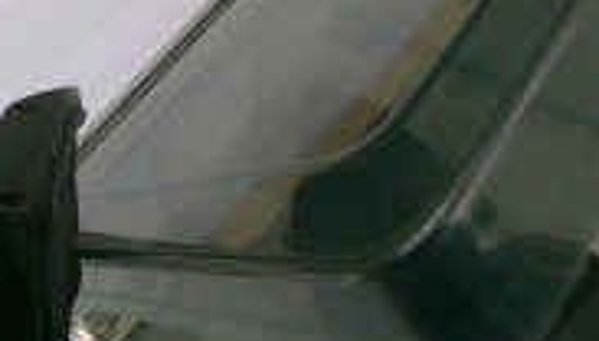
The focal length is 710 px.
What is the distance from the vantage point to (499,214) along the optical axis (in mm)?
70

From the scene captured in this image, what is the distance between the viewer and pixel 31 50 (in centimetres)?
23.9

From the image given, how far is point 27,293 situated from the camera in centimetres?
7.1

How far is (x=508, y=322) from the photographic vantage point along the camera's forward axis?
7.2 cm
